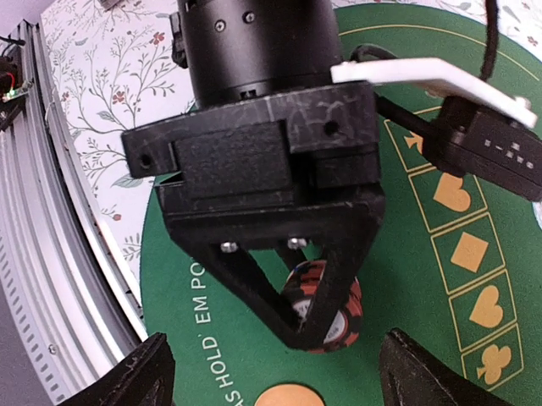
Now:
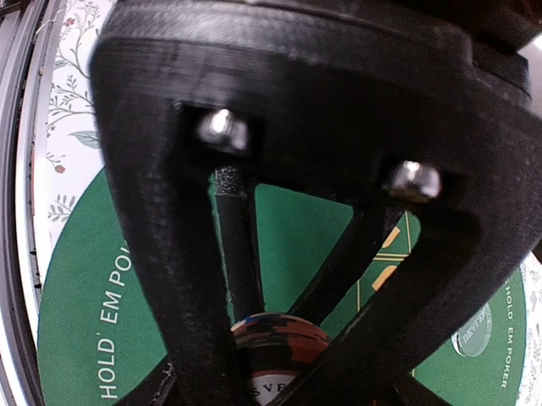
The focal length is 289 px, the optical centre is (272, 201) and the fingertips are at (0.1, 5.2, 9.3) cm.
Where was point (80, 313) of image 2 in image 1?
[180, 324]
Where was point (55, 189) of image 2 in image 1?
[121, 235]
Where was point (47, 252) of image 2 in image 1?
[137, 287]
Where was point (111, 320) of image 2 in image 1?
[205, 320]
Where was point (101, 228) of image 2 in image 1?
[169, 249]
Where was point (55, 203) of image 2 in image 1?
[125, 245]
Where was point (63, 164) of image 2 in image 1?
[117, 212]
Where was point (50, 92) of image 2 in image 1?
[80, 161]
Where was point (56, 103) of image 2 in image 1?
[89, 167]
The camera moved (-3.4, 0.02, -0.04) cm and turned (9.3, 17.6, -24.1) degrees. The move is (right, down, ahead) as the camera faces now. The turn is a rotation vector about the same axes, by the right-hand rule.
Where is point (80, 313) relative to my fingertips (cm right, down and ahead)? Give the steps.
In image 1: (180, 324)
Lens distortion: too large to triangulate
Depth ≈ 13.8 cm
Right of the camera ≈ -11.5 cm
Down from the camera ≈ 6.7 cm
From the fingertips = (right, down, depth) − fingertips = (-11.5, 6.7, 13.8) − (0.1, 5.2, 9.3) = (-11.6, 1.5, 4.5) cm
If I closed now, would that point be between the fingertips? no
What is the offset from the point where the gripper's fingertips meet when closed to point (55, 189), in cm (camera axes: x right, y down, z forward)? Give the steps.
In image 1: (121, 235)
Lens distortion: too large to triangulate
Depth ≈ 15.9 cm
Right of the camera ≈ -14.8 cm
Down from the camera ≈ -0.8 cm
From the fingertips = (right, down, depth) − fingertips = (-14.8, -0.8, 15.9) − (0.1, 5.2, 9.3) = (-14.9, -6.0, 6.6) cm
If I closed now, would that point be between the fingertips? no
